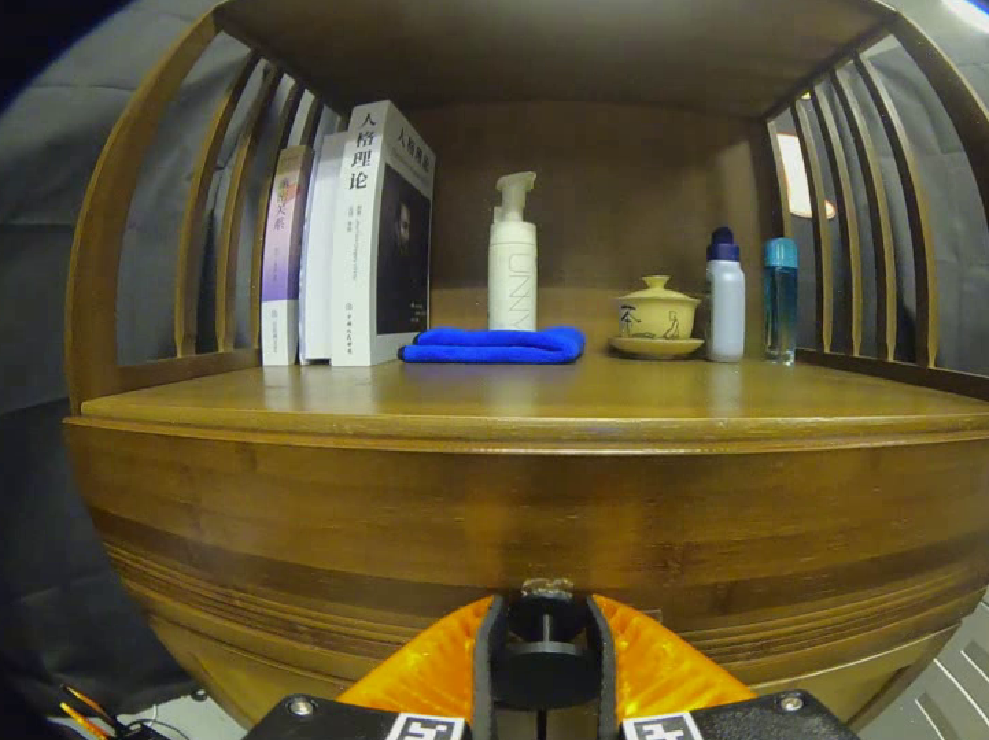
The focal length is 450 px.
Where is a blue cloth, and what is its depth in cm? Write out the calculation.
Position in the image: (442, 344)
Endpoints: (410, 344), (583, 344)
Size in the image = 583 - 410 = 173 px
Actual size: about 13.9 cm
Depth = focal length * actual size / size in the image = 450 * 13.9 / 173 = 36.2 cm
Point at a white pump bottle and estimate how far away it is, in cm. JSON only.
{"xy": [509, 235], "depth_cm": 36.7}
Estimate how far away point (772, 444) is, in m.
0.146
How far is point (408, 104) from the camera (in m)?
0.397
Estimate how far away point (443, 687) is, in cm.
9.0
